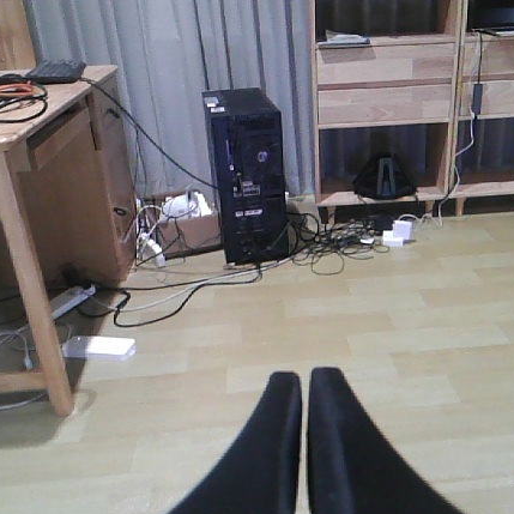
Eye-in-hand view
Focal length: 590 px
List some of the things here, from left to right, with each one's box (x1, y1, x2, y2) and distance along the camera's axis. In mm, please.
black keyboard: [25, 60, 86, 84]; 1930 mm
gray curtain: [25, 0, 314, 195]; 2617 mm
white power strip: [50, 285, 96, 320]; 2054 mm
black computer tower: [202, 89, 290, 264]; 2072 mm
wooden shelf unit: [313, 0, 465, 219]; 2359 mm
black bag: [353, 155, 417, 200]; 2554 mm
white power adapter: [393, 219, 412, 242]; 2409 mm

